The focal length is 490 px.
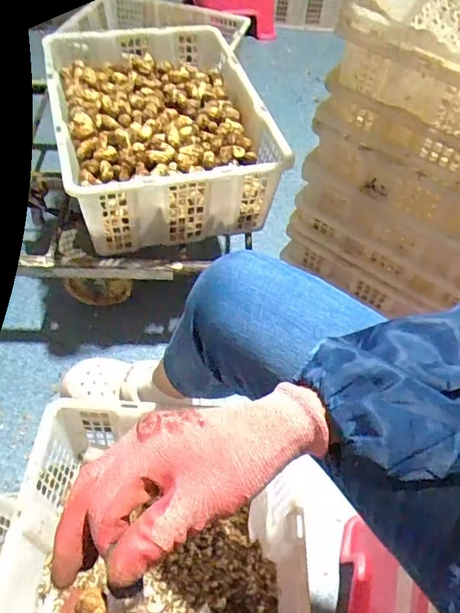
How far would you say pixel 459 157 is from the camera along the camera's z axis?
0.578 meters

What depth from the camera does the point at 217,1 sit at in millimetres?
1652

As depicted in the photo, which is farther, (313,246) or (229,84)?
(229,84)

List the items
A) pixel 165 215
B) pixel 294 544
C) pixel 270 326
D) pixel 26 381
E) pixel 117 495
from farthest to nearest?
pixel 26 381
pixel 165 215
pixel 294 544
pixel 270 326
pixel 117 495

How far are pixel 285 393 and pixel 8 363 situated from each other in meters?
0.714

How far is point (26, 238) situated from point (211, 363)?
0.763 meters

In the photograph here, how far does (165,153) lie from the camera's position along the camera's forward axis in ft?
2.583

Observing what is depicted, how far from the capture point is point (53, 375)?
2.842 feet

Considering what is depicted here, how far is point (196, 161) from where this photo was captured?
31.69 inches

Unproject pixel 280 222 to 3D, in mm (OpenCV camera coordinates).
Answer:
(120, -199, 1158)

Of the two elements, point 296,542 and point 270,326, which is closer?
point 270,326

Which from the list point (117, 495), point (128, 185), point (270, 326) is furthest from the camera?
point (128, 185)

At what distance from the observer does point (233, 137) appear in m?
0.841

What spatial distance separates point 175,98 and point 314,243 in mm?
368

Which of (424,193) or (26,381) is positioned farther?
(26,381)

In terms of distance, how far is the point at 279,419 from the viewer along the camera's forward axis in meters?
0.292

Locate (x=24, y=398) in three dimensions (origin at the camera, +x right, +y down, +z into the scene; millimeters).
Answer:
(-352, 158, 838)

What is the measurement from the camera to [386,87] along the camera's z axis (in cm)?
58.1

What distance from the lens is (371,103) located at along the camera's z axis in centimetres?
60.3

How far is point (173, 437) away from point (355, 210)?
1.737 feet

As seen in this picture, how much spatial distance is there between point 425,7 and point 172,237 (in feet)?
1.538

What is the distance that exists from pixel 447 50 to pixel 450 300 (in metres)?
0.336

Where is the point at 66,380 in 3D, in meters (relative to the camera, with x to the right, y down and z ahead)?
(-0.264, 0.119, 0.789)
